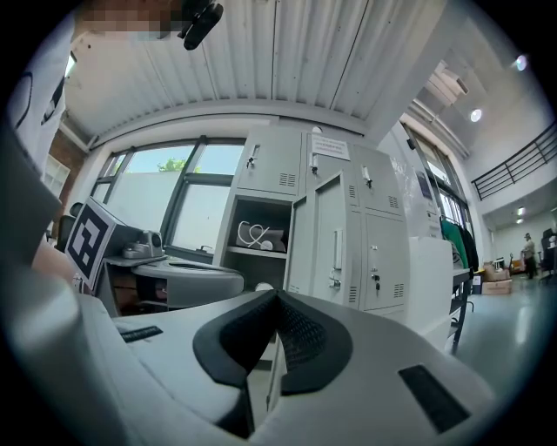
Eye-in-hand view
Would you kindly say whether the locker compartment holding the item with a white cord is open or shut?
It is open.
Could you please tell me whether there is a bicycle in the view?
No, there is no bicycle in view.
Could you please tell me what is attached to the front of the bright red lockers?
The lockers are grey, not red.
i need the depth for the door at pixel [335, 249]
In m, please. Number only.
0.279
